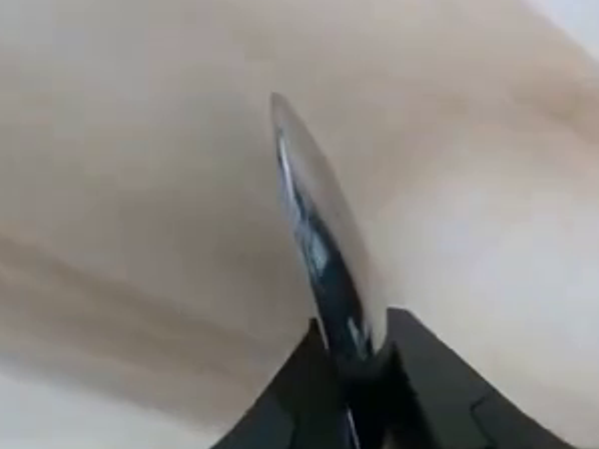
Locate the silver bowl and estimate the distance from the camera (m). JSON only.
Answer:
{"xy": [333, 319], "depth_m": 0.088}

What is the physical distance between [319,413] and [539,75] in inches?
3.43

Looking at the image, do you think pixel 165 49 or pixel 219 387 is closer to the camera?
pixel 165 49

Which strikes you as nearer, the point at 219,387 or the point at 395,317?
the point at 395,317

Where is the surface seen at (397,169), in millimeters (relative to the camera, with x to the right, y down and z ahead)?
(18, -10, 124)

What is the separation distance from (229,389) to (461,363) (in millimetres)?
61

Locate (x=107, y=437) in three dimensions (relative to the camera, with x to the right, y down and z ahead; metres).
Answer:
(-0.038, 0.042, 0.125)

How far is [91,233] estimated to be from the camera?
4.24 inches

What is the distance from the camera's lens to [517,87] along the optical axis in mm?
126

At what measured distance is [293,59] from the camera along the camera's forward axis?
10.8 centimetres

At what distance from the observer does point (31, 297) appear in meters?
0.108

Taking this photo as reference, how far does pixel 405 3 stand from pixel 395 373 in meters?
0.064

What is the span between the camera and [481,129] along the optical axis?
0.417 feet

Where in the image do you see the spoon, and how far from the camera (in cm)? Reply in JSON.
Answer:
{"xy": [317, 249], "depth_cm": 8.7}

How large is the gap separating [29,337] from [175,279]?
0.089 ft

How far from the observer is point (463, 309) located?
0.476 feet

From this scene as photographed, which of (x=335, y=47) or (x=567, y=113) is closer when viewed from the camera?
(x=335, y=47)

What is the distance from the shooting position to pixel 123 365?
120 millimetres

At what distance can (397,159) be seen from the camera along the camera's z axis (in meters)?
0.123
